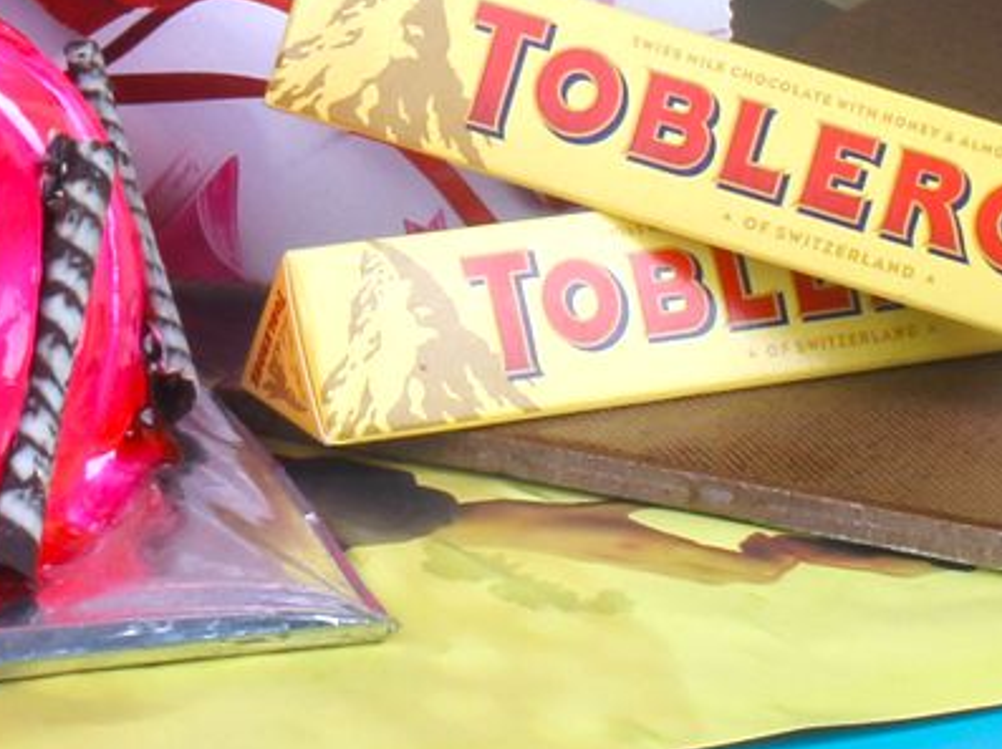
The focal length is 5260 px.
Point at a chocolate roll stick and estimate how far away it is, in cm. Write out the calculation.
Pixel: (51, 349)
Edge pixels: (11, 576), (92, 142)
Apparent size = √((92 - 11)² + (576 - 142)²) = 441 px
Physical size ≈ 5.6 cm
Depth = focal length × physical size / apparent size = 5260 × 5.6 / 441 = 66.8 cm
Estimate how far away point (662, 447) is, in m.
0.70
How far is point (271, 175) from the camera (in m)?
0.77
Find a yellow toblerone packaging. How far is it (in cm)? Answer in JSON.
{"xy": [601, 313], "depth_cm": 71.4}
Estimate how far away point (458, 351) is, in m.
0.70
